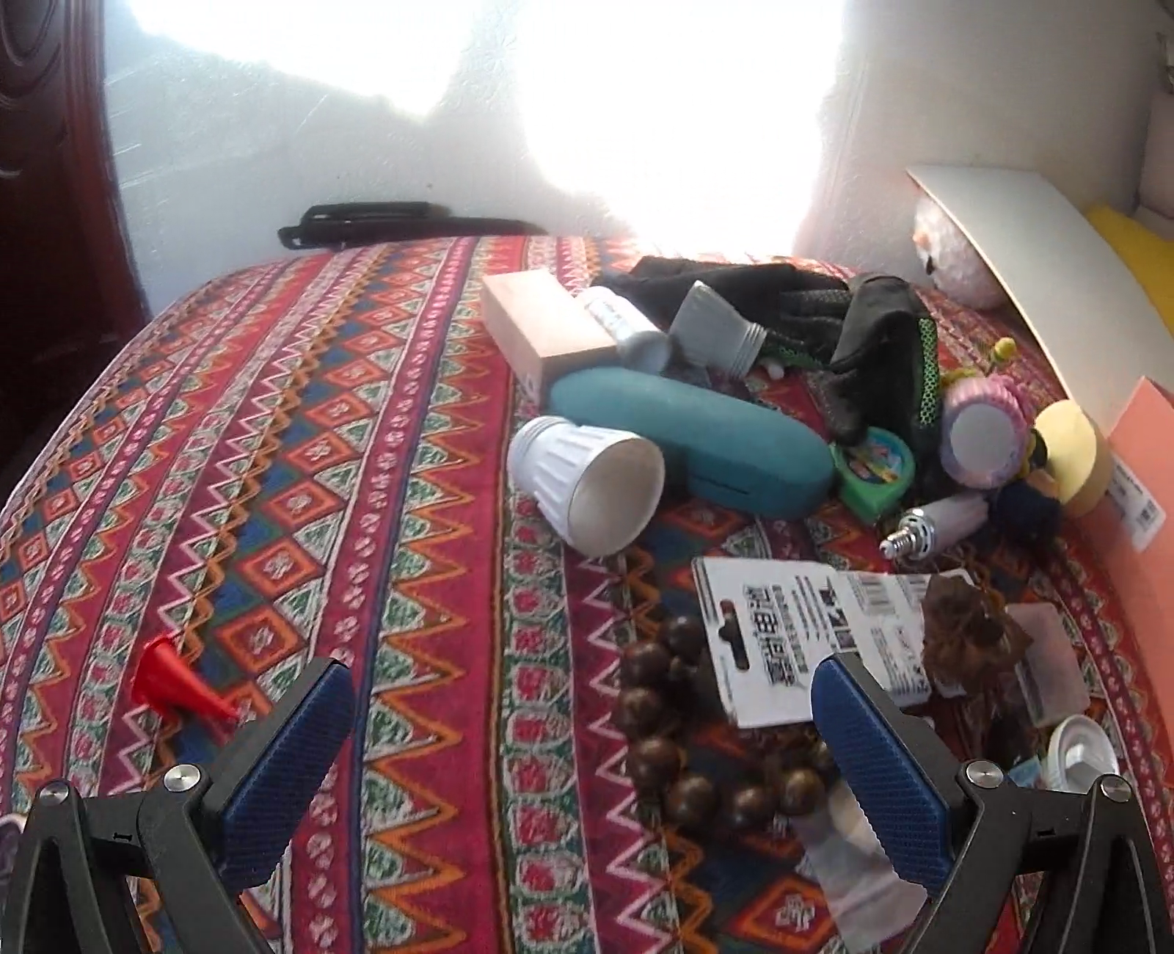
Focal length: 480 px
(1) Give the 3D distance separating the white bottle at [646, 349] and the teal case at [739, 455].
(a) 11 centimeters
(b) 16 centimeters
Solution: (a)
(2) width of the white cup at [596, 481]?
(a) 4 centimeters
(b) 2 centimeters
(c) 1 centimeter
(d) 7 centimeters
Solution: (d)
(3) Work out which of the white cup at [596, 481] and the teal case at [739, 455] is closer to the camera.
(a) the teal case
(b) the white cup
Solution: (b)
